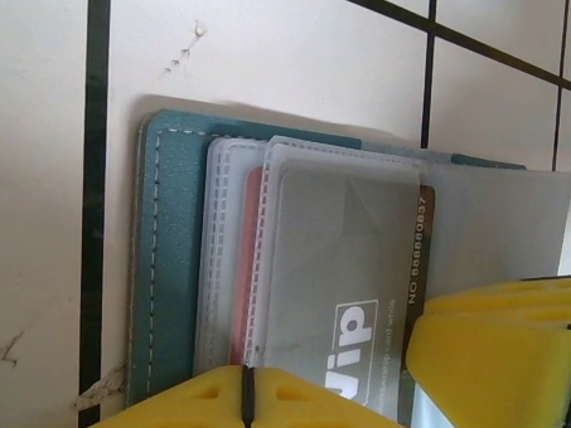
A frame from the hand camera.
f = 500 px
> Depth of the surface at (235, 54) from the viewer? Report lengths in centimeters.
10.0 cm
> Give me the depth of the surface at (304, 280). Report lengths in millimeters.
99 mm
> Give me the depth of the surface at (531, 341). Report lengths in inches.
3.8 in
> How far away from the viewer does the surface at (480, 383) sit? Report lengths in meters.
0.107 m
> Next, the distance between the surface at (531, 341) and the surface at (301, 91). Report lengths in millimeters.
69 mm
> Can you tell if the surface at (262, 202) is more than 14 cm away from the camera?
Nope
